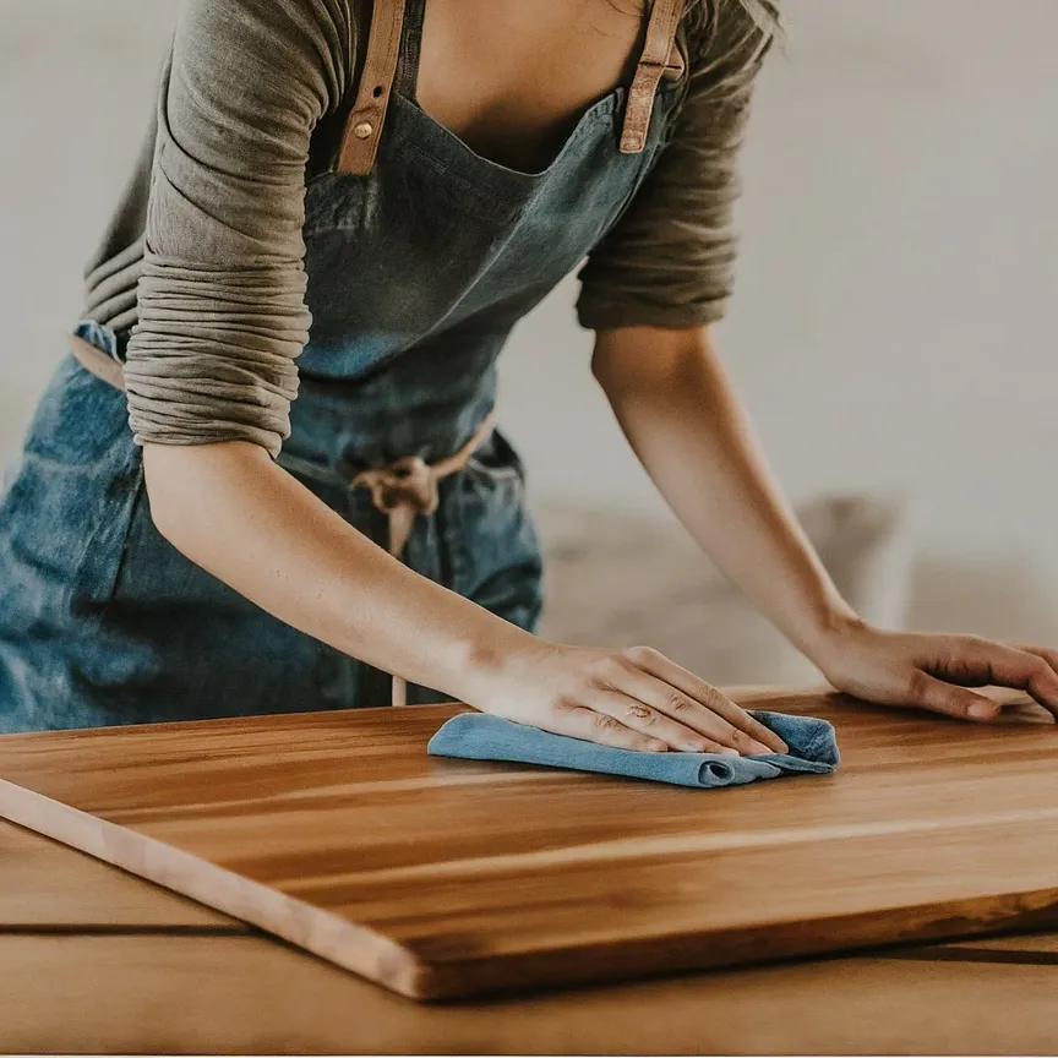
[request] What distance separates the blue cleaning cloth from the camera in m? Tell me briefly.
[reply] I'd say 1.26 meters.
[request] What distance separates pixel 671,161 from the camera in m? Tell me briefly.
[reply] I'd say 1.67 meters.
[request] What distance separates pixel 363,685 from the camera in m? Tell me briefly.
[reply] I'd say 1.72 meters.
[request] What distance separates pixel 37,690 from the camera in m? Tell me briefly.
[reply] I'd say 1.62 meters.
[request] What distance separates pixel 497,556 from the camera in m? Tell me briefly.
[reply] I'd say 1.82 meters.
[request] How far are the blue cleaning cloth located at 632,762 and pixel 37,690 from each other in m? Tell me briefly.
[reply] I get 0.54 meters.
[request] Taking depth into account, what's the distance between pixel 363,685 and pixel 671,161 in m? Tell me briefly.
[reply] Around 0.45 meters, point to point.
